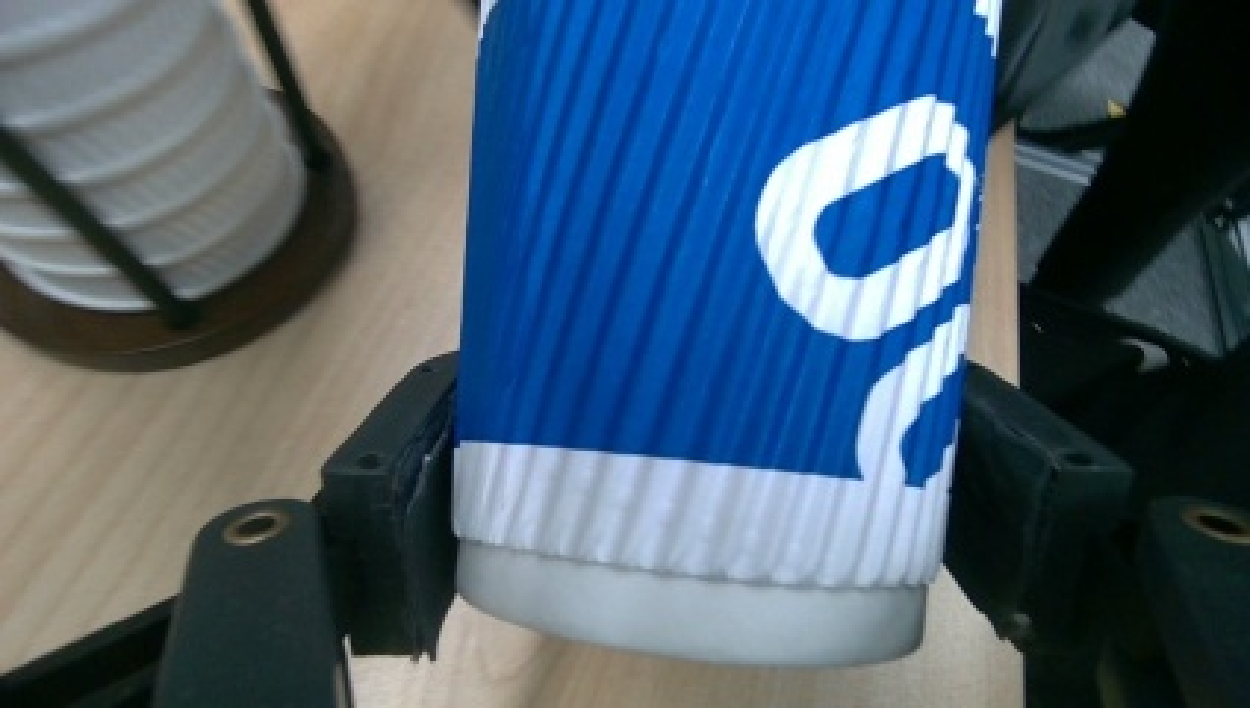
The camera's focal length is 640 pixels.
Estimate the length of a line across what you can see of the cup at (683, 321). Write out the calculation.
Physical span ≈ 5.1 cm
Endpoints: (465, 308), (965, 338)
Apparent span = √((965 - 465)² + (338 - 308)²) = 501 px
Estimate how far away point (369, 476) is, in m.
0.065
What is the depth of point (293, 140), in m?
0.194
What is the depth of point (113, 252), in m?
0.144
